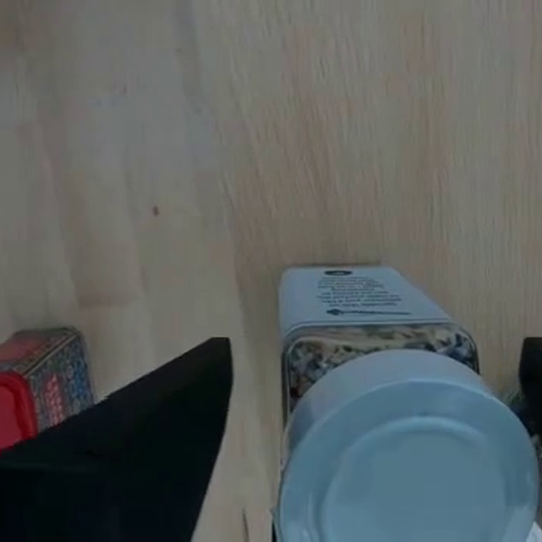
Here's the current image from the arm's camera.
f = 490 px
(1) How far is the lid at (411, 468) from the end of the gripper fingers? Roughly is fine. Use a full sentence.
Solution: The lid at (411, 468) sits 3 centimetres from the gripper's fingertips.
